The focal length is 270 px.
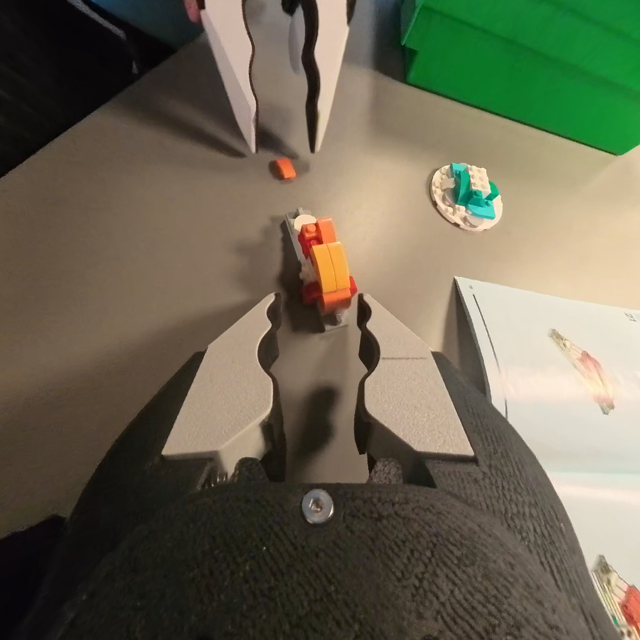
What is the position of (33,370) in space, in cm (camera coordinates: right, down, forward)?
(-12.9, 2.3, 12.1)

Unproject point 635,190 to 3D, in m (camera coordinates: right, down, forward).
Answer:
(0.335, -0.138, 0.285)

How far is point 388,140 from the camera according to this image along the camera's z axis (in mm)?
225

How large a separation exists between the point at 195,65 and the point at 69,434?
0.26m

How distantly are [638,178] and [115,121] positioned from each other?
49.7 cm

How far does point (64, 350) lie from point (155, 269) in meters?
0.06

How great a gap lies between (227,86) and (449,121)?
0.678 feet

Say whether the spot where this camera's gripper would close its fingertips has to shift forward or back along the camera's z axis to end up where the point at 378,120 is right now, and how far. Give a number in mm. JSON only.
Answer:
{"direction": "forward", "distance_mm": 77}

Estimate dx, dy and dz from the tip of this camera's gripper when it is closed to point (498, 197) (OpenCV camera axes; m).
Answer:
(0.151, -0.090, 0.073)

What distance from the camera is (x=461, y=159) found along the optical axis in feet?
0.78

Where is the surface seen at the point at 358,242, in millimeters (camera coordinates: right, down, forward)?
(26, -53, 184)

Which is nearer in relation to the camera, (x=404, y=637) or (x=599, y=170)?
(x=404, y=637)

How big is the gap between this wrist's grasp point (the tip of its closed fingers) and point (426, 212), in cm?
12.1

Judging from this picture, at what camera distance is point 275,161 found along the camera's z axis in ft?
0.63

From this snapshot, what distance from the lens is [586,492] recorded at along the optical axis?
0.16 metres

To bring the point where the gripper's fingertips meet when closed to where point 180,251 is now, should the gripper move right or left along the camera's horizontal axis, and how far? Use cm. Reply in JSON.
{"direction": "left", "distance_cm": 8.0}

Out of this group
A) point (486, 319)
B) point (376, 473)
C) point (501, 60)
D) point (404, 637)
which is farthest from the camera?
point (501, 60)

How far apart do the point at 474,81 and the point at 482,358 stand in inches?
10.24

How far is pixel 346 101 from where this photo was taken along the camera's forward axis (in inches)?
9.02

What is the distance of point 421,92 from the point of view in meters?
0.26

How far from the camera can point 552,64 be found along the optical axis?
226mm

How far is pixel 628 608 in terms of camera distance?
5.44 inches

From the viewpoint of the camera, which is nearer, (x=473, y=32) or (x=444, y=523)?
(x=444, y=523)

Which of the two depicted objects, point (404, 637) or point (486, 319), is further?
point (486, 319)

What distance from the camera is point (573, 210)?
250 mm

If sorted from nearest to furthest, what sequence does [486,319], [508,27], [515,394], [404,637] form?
[404,637]
[515,394]
[486,319]
[508,27]

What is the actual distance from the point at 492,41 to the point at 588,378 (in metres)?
0.27
